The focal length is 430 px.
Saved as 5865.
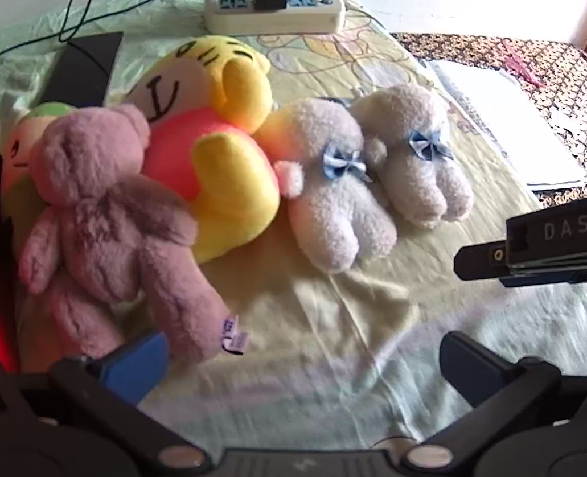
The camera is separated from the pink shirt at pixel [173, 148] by 24.4 cm.
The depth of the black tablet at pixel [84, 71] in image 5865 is 38.2 cm.
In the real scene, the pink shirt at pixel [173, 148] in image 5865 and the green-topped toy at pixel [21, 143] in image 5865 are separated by 11.0 cm, point to point.
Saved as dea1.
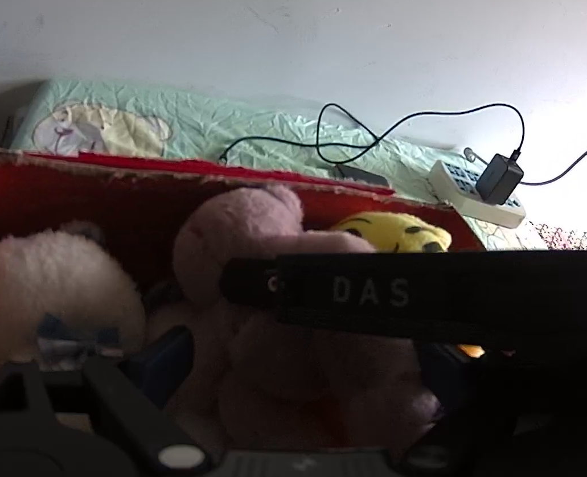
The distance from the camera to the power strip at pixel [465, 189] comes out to 57.8 cm.
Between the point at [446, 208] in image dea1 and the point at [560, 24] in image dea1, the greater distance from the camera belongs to the point at [560, 24] in image dea1.
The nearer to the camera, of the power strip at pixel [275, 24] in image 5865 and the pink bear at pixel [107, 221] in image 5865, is the pink bear.
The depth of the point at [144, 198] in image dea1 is 19.8 cm.
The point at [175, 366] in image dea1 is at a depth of 12.0 cm.
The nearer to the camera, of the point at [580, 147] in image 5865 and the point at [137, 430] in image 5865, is the point at [137, 430] in image 5865.
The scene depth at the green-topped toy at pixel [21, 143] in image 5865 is 23.6 cm.
